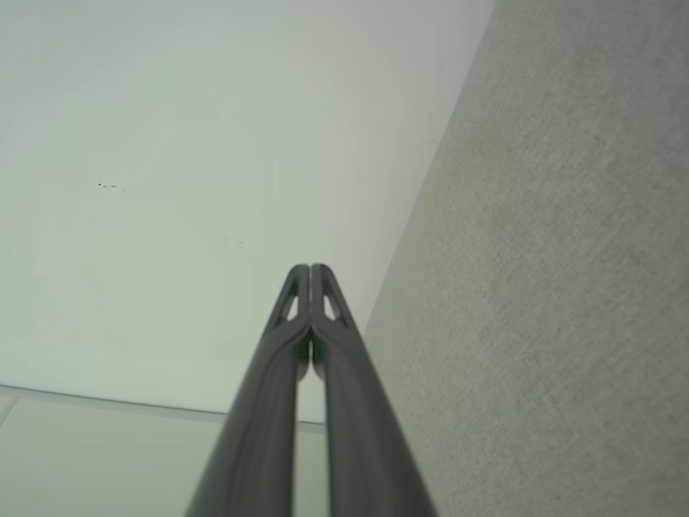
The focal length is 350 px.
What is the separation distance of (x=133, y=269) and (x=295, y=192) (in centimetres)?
38.4

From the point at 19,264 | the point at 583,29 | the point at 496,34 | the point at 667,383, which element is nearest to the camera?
the point at 667,383

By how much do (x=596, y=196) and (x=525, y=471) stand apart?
0.146m

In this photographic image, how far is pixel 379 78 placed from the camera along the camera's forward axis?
0.523 meters

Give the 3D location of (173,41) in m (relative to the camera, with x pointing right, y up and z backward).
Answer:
(-0.246, 0.314, -0.475)

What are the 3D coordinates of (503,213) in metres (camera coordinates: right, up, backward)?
(0.104, 0.030, -0.241)

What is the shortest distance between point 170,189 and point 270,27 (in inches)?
12.44

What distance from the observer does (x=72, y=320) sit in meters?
0.763

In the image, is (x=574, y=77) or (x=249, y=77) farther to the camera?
(x=249, y=77)

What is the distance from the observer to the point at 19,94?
488mm

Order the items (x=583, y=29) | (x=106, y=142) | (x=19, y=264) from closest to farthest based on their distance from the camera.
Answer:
(x=583, y=29)
(x=106, y=142)
(x=19, y=264)

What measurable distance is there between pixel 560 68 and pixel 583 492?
0.712ft

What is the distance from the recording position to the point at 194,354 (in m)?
0.813

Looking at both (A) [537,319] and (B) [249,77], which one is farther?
(B) [249,77]

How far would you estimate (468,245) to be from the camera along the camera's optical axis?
0.279m

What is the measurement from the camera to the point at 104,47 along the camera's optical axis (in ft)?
1.540

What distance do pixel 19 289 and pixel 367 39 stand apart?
34.20 inches

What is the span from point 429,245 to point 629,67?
20.7 centimetres

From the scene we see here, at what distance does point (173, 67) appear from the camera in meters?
0.495

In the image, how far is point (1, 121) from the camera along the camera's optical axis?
0.507 meters

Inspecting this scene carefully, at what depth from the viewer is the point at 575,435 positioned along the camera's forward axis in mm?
170

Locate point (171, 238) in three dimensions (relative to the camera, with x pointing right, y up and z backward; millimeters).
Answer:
(-338, 40, -657)

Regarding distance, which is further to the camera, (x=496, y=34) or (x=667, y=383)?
(x=496, y=34)
